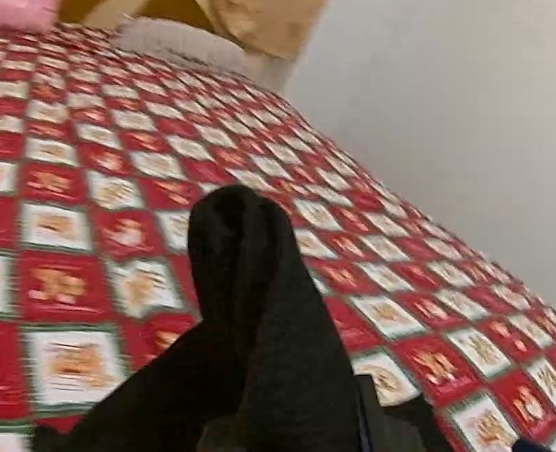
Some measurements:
Q: How far off is point (225, 178) from whoever took this picture? Roughly is fine.
A: 72 cm.
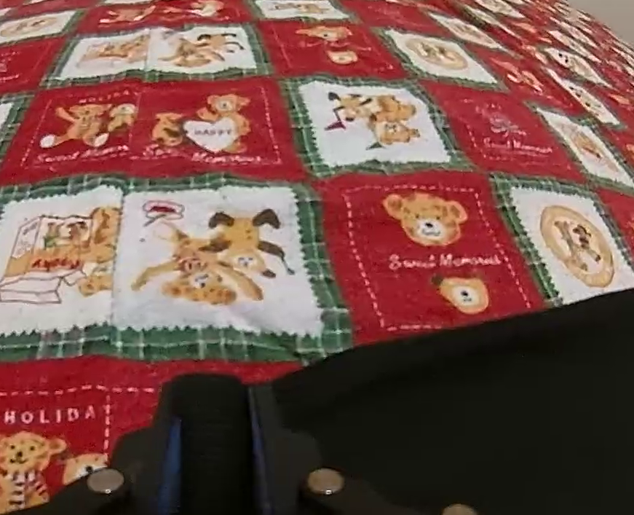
Q: How far off is point (504, 167) from whoever took this picture? Roughly is fine.
A: 23 cm.
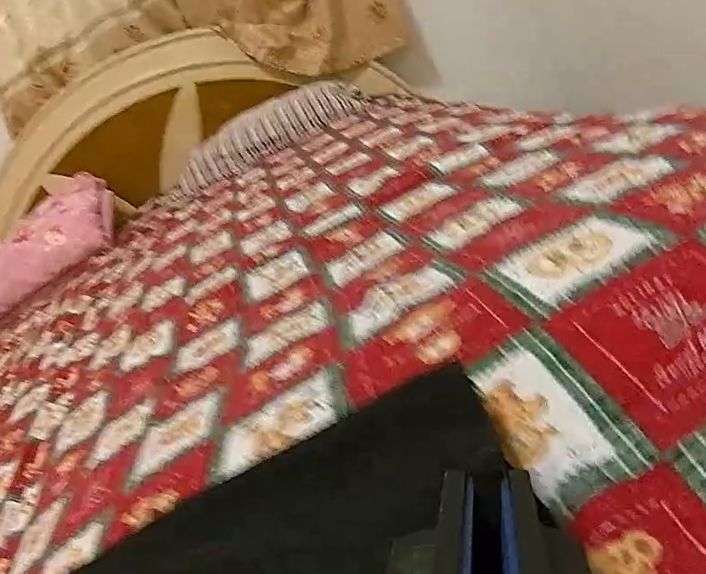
Q: How far off is point (441, 109) from whoever took this picture? Roughly is fine.
A: 122 cm.
